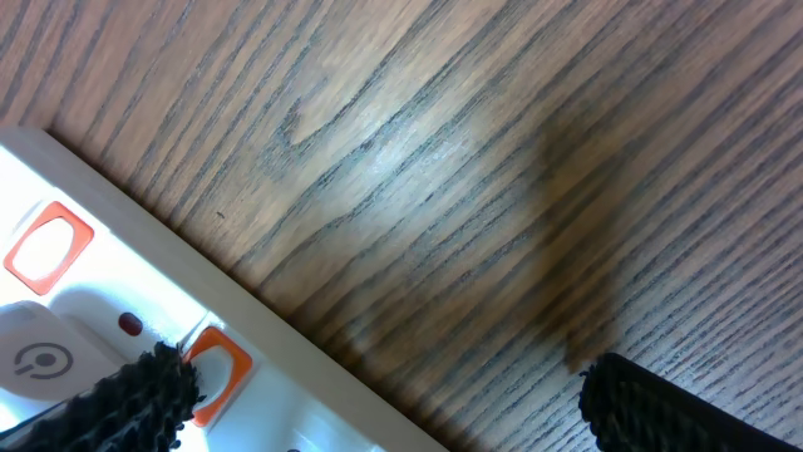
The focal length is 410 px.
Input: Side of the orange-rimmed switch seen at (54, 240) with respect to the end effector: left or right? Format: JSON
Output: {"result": "left"}
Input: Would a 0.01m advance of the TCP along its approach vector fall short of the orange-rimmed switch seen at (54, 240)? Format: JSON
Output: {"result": true}
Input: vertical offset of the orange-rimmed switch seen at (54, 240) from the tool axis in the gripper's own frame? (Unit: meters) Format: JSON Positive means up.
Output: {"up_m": 0.023}
